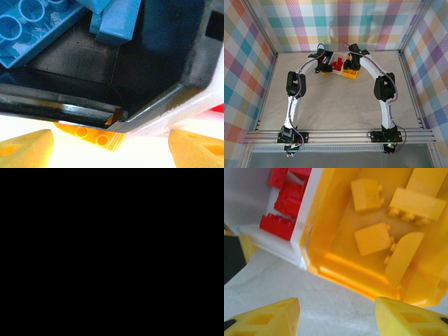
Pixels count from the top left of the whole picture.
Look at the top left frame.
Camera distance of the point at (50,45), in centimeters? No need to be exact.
I'd say 10 cm.
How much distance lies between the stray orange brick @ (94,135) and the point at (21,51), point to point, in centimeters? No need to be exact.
Estimated: 8 cm.
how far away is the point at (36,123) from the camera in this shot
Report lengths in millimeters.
Roughly 109 mm.
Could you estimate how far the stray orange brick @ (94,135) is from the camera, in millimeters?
Maybe 107 mm.
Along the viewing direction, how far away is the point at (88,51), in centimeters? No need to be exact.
It's about 11 cm away.
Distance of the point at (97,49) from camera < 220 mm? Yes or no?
Yes.
